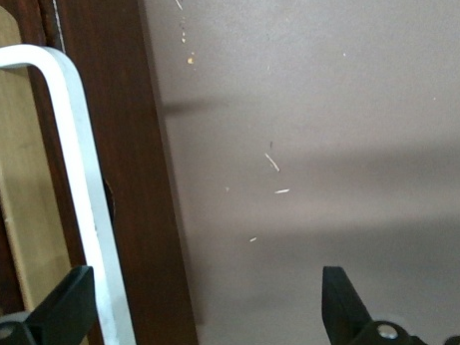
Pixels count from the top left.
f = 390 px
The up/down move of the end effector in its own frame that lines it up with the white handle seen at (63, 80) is 8.3 cm up.
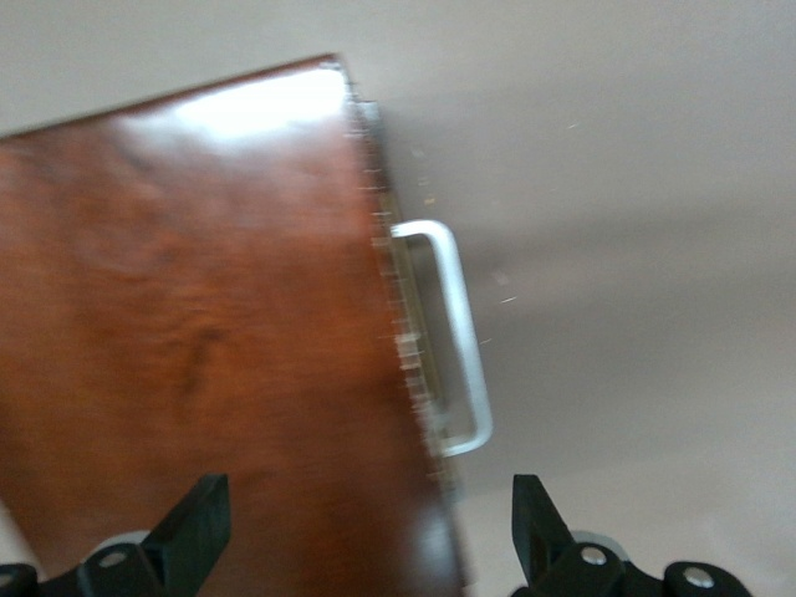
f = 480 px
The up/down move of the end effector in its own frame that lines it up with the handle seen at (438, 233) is 9.4 cm up.
